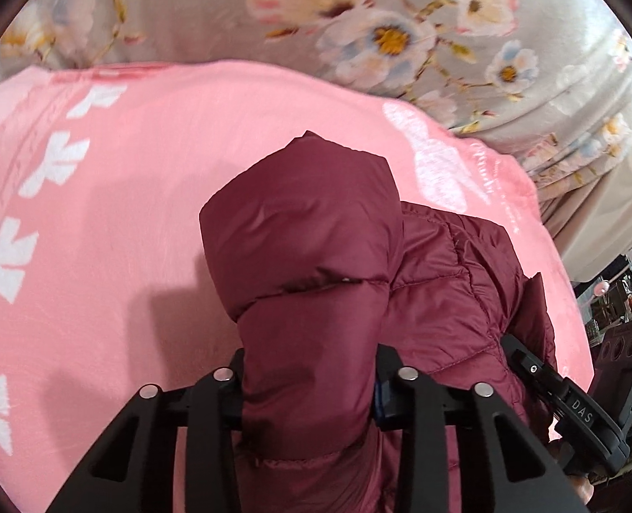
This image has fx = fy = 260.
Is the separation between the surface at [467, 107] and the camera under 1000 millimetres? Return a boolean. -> True
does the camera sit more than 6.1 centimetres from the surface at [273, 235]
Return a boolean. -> True
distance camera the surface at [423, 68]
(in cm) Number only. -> 38.3
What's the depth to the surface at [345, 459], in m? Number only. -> 0.061
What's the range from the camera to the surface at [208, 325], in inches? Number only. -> 6.9
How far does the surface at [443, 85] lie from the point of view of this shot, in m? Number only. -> 0.418
